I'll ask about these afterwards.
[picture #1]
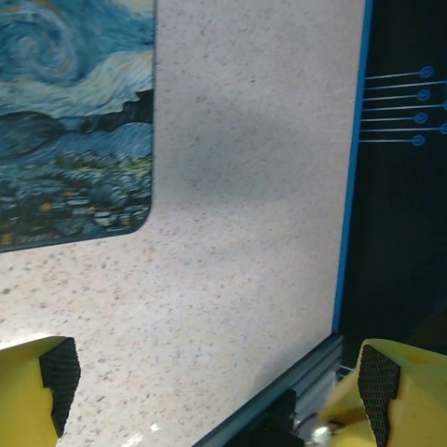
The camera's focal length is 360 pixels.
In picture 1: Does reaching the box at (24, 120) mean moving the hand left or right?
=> Left
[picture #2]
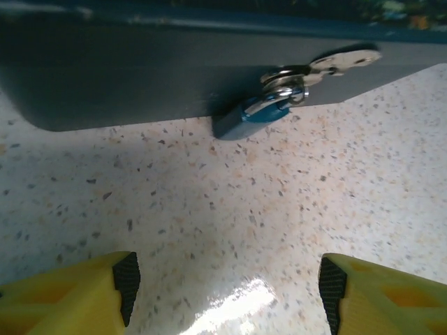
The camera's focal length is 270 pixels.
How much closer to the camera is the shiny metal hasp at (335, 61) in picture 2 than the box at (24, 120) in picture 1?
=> 47 millimetres
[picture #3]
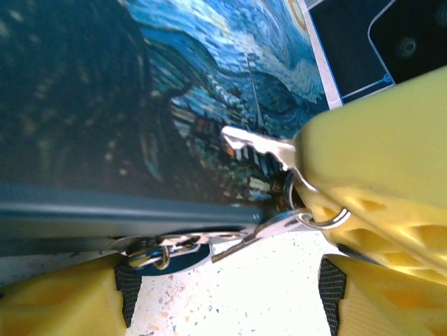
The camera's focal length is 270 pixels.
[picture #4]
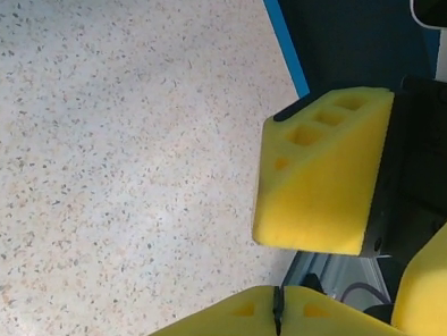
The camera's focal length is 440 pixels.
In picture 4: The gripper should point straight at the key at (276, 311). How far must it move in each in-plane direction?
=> Left 1 millimetre / up 12 millimetres
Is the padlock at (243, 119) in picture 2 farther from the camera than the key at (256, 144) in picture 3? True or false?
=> True
